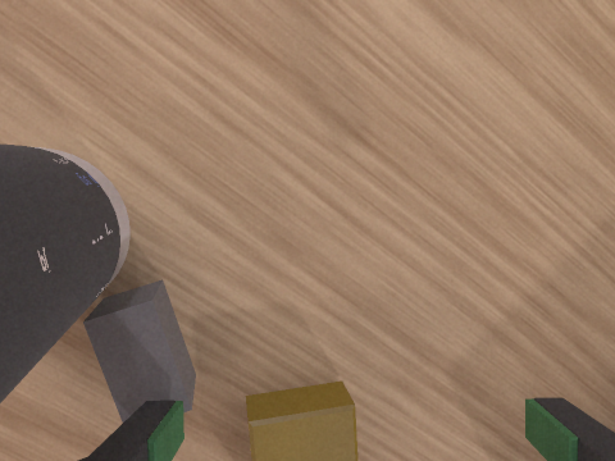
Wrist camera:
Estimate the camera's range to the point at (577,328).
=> Approximately 0.184 meters.
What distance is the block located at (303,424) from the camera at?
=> Approximately 0.147 meters.
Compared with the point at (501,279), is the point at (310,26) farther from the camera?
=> No.
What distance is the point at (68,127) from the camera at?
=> Approximately 0.140 meters.
